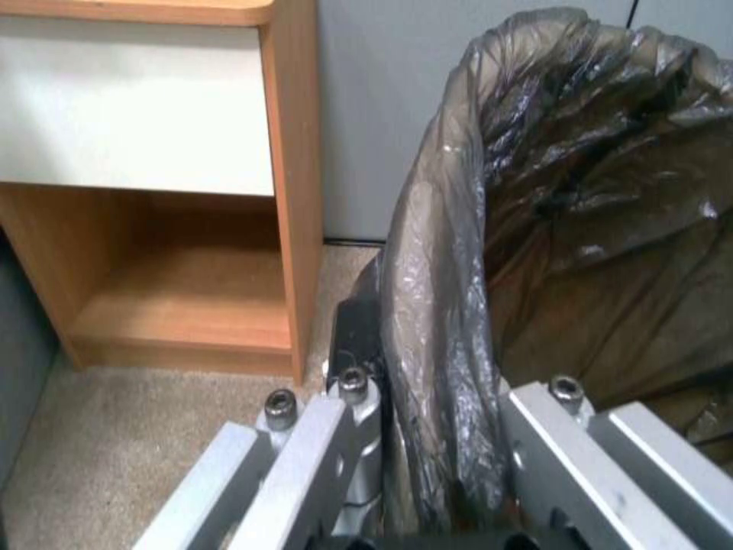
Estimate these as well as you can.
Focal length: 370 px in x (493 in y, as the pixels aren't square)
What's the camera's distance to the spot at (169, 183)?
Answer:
44.6 centimetres
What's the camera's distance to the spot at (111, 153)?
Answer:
43.0 centimetres
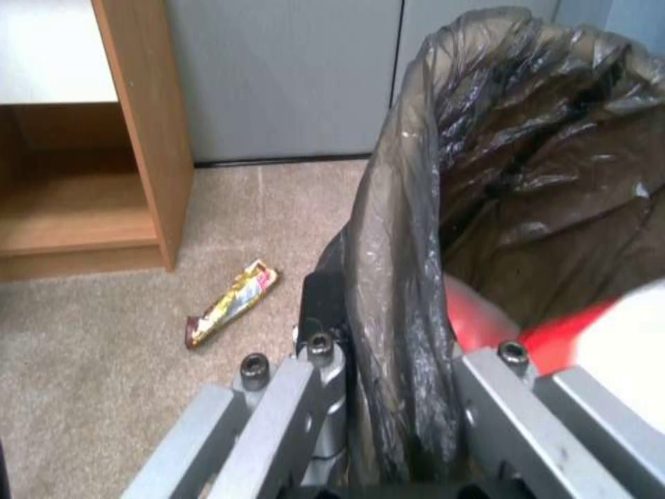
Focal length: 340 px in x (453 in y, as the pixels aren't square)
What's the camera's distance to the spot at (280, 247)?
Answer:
77.4 centimetres
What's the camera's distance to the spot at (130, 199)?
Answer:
73.7 centimetres
